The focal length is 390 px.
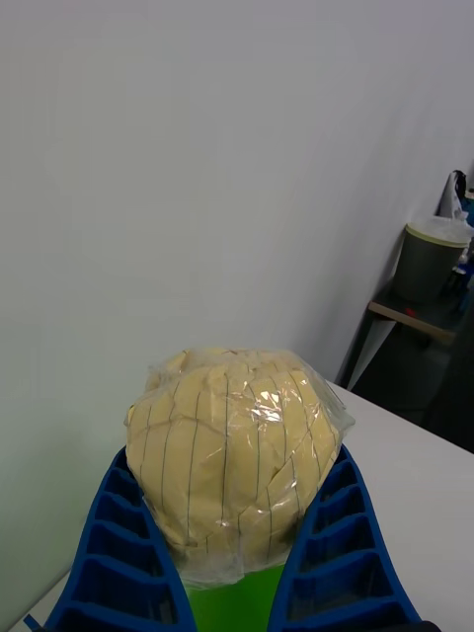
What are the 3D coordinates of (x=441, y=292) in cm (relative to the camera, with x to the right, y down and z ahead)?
(75.9, -9.3, 142.0)

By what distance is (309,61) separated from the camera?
0.405m

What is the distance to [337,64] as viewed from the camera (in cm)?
45.5

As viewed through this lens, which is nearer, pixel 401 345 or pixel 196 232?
pixel 196 232

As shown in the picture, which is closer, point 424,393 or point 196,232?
point 196,232

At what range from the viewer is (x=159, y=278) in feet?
1.135

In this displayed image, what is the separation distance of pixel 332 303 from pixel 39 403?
71.2 cm

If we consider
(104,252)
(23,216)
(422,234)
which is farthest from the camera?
(422,234)

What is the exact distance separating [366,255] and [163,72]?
2.672 ft

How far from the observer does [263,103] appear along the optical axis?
1.207 ft

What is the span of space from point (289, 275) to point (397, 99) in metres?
0.393

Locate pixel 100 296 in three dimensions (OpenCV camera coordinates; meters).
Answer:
(-0.104, -0.016, 0.297)

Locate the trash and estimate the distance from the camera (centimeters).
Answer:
(233, 454), 9.5 centimeters

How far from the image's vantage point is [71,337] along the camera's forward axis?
290 millimetres

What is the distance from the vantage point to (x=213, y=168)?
348 millimetres

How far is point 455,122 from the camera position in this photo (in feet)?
4.170

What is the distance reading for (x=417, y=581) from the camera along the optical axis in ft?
1.446

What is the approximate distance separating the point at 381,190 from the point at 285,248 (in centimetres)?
43.4
